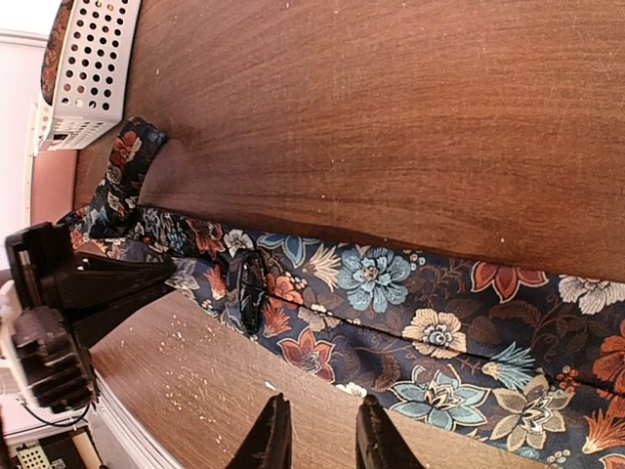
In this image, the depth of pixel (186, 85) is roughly 22 centimeters.
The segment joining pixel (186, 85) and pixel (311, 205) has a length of 15 centimeters.
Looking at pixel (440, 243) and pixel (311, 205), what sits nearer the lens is pixel (440, 243).
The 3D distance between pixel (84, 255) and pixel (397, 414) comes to 21 centimeters.
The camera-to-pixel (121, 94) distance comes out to 29 centimeters.
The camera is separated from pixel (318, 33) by 15 centimeters.
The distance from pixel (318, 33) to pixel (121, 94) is 26 centimeters.
